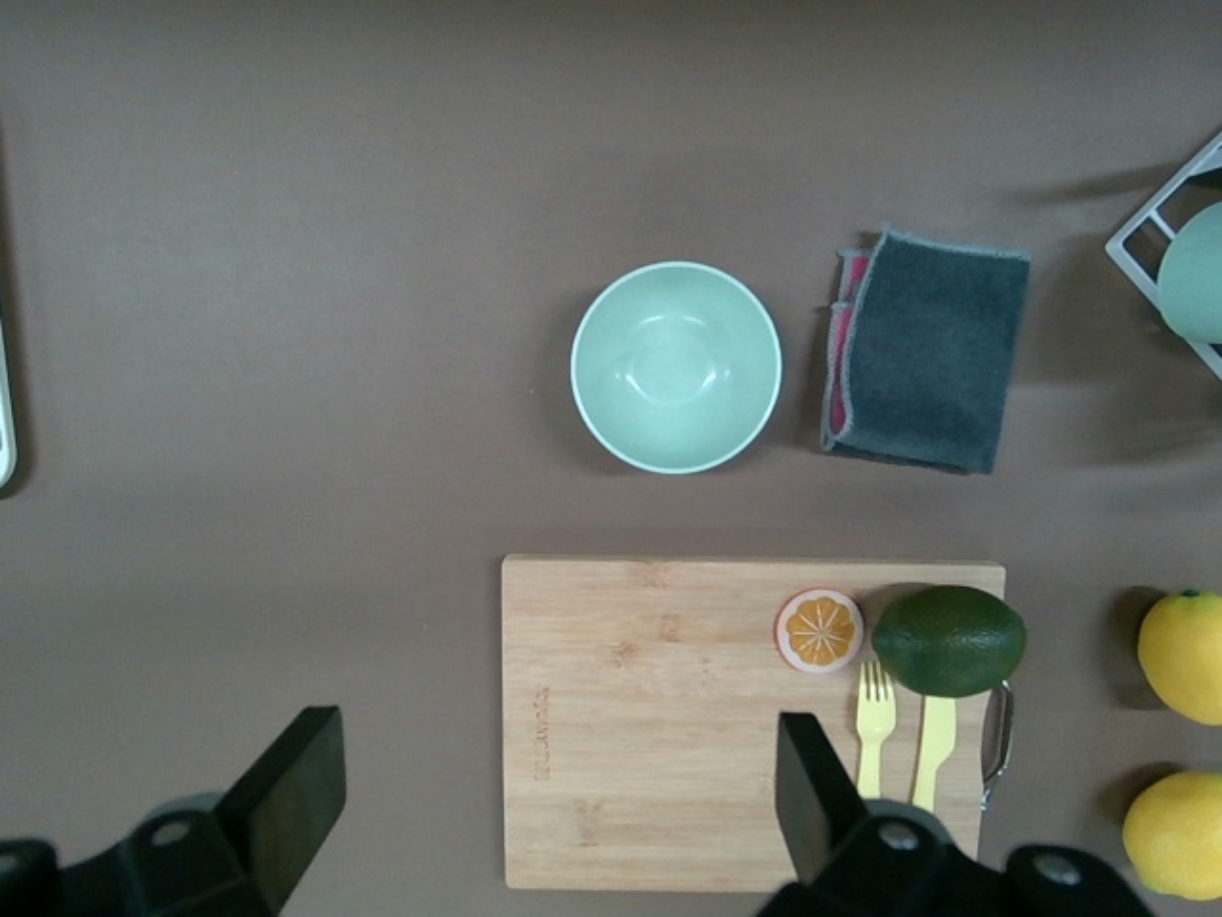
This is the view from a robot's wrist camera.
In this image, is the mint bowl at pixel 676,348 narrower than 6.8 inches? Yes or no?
Yes.

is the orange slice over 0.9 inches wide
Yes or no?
Yes.

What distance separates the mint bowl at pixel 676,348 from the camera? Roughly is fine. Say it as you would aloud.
Eighteen inches.

